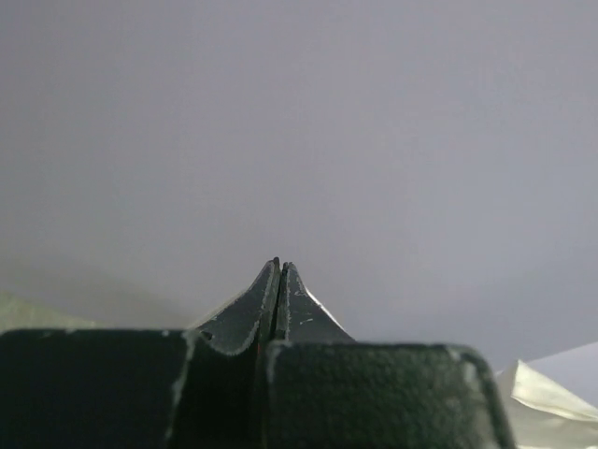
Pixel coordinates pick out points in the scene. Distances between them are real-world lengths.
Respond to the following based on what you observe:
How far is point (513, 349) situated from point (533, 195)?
498 millimetres

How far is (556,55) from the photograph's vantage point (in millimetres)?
311

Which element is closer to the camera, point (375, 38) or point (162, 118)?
point (375, 38)

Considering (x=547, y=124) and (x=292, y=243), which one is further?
(x=292, y=243)

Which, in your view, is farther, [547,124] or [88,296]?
[88,296]

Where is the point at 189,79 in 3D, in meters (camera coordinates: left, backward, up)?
(0.091, -0.305, 0.123)

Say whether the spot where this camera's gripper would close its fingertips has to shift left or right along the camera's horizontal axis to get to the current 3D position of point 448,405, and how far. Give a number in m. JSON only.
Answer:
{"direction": "right", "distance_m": 0.018}

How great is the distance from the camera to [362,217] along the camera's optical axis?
444 mm

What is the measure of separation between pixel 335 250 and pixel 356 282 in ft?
0.293

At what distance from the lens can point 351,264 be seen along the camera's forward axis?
51.4 centimetres

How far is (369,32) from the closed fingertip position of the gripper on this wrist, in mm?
228

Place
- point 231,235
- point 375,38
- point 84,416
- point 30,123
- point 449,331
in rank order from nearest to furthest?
point 84,416 → point 375,38 → point 30,123 → point 231,235 → point 449,331

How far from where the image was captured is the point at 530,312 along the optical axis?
2.176 feet

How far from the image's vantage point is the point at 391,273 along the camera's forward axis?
538 millimetres

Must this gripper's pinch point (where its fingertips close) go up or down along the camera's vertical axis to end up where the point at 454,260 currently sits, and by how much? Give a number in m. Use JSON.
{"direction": "down", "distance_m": 0.031}

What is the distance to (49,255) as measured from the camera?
46.0cm

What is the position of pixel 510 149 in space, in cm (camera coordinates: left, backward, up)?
(-22.4, -38.1, 8.2)

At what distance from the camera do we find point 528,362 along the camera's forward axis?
0.843m

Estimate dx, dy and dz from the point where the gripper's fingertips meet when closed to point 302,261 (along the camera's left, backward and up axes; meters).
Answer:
(-0.012, -0.351, -0.029)

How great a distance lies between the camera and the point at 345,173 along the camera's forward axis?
0.391m

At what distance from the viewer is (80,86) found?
0.304 meters

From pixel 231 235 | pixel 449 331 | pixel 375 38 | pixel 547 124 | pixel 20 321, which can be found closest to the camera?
pixel 375 38

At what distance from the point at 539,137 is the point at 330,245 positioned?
260 mm

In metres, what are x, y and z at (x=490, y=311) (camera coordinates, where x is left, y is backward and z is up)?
(-0.344, -0.650, -0.152)

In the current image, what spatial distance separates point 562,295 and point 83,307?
30.87 inches

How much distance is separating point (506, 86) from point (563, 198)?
20.2 cm

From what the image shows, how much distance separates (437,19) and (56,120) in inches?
13.20
